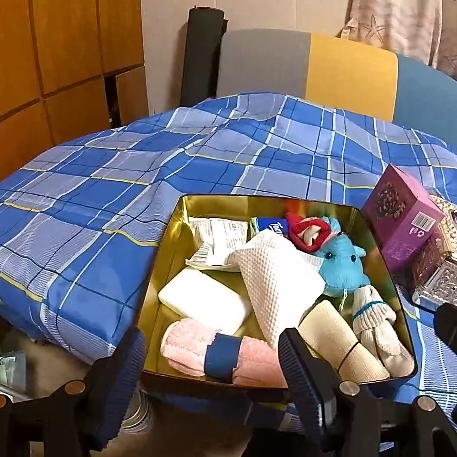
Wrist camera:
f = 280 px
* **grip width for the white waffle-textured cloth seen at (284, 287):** 0.097 m.
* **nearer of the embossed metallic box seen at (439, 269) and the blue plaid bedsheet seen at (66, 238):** The embossed metallic box.
